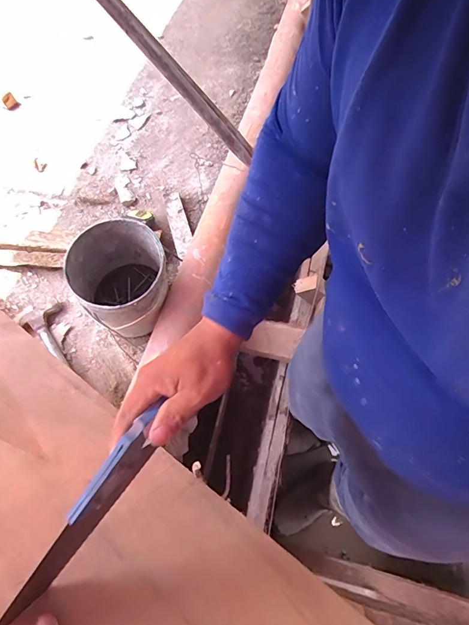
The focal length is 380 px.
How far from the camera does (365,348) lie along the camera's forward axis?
0.975 feet

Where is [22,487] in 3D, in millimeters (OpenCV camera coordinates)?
(-256, 209, 457)

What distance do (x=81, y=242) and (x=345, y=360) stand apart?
1.744 feet

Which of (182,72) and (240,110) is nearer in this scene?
(182,72)

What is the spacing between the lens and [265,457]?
0.85 m

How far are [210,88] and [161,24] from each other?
590mm

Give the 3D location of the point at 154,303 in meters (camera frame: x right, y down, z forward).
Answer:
(-0.148, -0.018, 0.687)

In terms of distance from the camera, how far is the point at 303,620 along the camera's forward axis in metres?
0.48

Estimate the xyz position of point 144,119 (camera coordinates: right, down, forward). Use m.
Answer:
(-0.254, -0.544, 1.023)

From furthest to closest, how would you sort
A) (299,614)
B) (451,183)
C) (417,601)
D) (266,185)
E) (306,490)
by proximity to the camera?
(306,490) > (417,601) > (299,614) > (266,185) > (451,183)

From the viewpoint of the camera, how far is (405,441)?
0.29m

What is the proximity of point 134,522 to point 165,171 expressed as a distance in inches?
31.49

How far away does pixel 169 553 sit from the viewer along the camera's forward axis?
0.47 m

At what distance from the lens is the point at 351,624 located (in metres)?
0.50

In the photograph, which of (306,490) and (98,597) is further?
(306,490)

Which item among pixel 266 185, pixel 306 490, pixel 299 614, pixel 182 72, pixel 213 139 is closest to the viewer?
pixel 266 185

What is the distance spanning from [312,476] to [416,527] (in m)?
0.73

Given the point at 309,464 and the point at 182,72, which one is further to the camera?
the point at 309,464

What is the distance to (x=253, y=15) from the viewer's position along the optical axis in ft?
3.96

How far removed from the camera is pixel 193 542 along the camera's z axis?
49.8 centimetres

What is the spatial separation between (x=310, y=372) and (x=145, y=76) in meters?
1.01

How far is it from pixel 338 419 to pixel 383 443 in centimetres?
28.5

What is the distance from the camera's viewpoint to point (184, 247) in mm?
888
